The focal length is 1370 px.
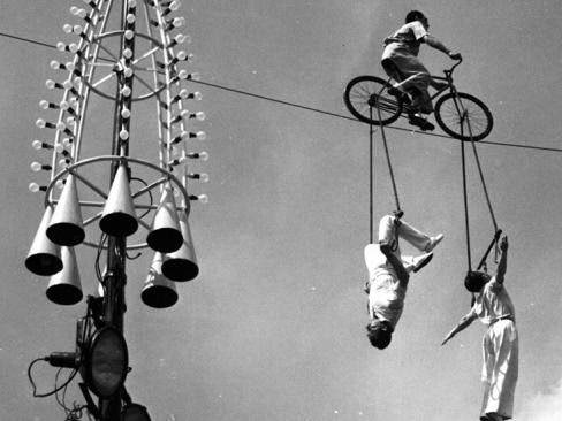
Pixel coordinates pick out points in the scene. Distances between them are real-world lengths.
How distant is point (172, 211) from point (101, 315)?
1207 mm

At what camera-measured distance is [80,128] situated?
13.9 m

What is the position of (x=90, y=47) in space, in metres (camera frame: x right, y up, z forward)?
(-2.02, 1.73, 14.47)

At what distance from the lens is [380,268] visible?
15979 mm

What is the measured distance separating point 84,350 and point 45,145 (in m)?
2.50

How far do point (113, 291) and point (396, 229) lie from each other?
14.0 feet

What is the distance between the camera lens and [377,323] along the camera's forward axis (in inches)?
611

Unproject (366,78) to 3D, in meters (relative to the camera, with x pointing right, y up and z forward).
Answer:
(1.12, 1.72, 17.85)

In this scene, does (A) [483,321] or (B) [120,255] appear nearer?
(B) [120,255]

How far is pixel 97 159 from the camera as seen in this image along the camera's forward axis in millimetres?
13179

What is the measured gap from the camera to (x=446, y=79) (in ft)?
59.0

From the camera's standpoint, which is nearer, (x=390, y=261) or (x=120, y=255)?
(x=120, y=255)

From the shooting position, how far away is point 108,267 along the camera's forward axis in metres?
13.1

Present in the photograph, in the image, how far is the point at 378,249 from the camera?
16.2 m

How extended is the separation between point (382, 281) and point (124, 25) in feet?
13.7

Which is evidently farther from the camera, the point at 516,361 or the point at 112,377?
the point at 516,361

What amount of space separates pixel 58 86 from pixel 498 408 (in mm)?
5828

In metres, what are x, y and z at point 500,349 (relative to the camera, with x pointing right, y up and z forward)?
(2.45, -1.55, 15.32)

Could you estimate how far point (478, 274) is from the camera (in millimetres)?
15899

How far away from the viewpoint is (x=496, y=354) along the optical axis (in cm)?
1535

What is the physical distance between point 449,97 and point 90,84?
574 cm
